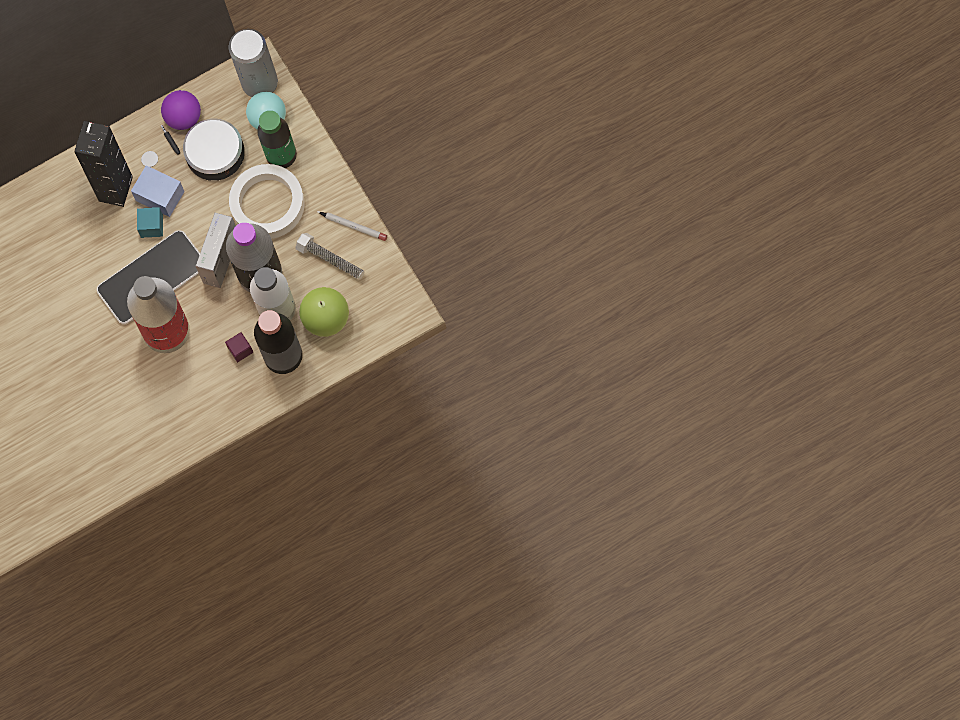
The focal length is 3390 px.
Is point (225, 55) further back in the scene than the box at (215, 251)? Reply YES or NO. YES
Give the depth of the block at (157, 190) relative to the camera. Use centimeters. 480
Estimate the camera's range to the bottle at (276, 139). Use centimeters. 475
